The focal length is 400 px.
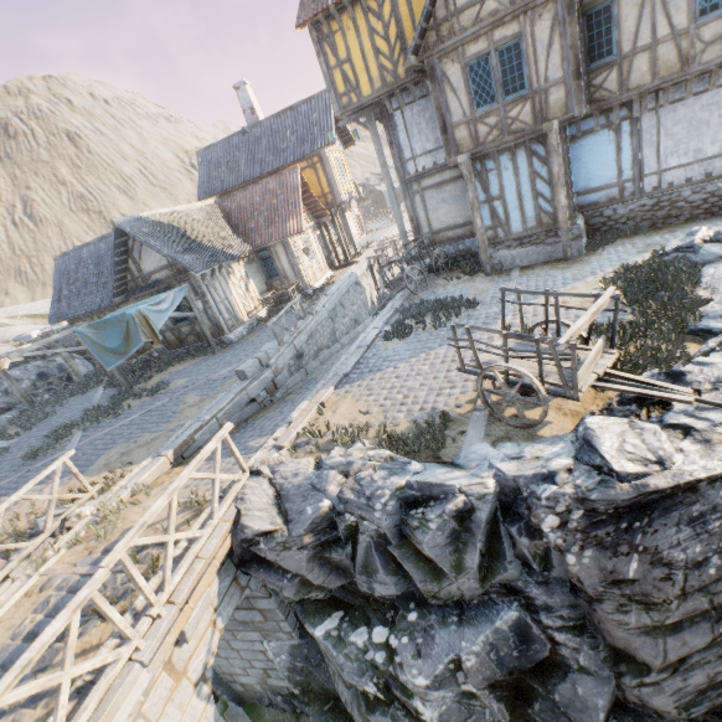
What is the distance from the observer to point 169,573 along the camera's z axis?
214 inches

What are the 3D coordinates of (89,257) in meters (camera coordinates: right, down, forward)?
(-14.03, -5.33, 20.93)

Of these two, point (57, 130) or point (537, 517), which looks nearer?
point (537, 517)

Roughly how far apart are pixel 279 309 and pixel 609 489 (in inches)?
704

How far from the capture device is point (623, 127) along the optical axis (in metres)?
12.5

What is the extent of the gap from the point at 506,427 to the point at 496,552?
201 centimetres

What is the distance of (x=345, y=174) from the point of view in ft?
88.2

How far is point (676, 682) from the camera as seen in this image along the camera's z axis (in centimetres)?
514

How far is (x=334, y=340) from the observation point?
19280 millimetres

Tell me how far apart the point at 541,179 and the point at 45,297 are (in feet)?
236

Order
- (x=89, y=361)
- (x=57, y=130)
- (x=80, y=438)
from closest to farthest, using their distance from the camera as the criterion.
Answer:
(x=80, y=438) → (x=89, y=361) → (x=57, y=130)

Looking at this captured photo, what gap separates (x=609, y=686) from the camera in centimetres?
542

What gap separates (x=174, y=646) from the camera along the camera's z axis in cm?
551

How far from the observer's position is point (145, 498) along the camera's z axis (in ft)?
28.1

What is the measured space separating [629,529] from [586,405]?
7.42 ft

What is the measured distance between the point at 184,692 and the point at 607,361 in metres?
7.90

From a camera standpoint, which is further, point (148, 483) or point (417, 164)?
point (417, 164)

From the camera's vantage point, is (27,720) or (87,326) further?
(87,326)

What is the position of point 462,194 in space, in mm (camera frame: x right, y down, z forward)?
(4061, -6653, 16098)

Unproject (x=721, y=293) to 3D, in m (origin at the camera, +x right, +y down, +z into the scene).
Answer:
(7.20, -1.34, 7.91)

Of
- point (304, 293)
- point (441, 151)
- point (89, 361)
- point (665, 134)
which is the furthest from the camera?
point (89, 361)

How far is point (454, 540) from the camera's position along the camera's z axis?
555cm

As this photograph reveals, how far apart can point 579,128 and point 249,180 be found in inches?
747
